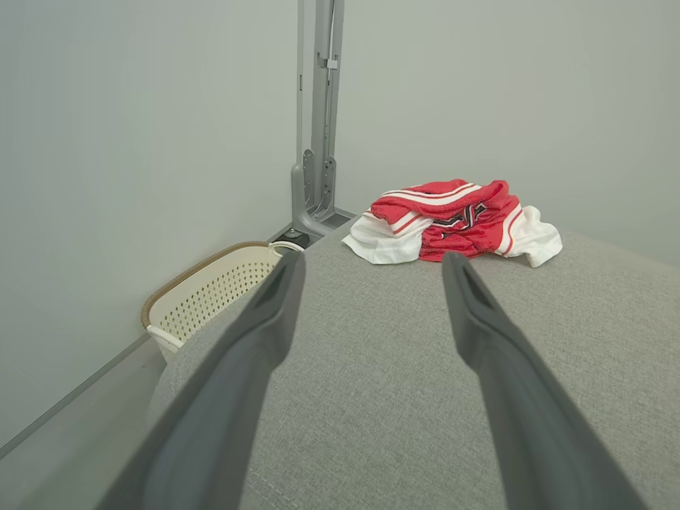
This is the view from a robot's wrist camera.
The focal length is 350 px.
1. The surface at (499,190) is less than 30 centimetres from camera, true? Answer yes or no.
No
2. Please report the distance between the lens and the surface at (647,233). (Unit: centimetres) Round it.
Roughly 64 centimetres
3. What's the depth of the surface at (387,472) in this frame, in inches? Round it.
Roughly 8 inches
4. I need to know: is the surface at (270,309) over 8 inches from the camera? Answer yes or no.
No
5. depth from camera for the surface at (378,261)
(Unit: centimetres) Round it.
Roughly 36 centimetres
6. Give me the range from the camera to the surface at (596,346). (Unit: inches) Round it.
Roughly 11 inches
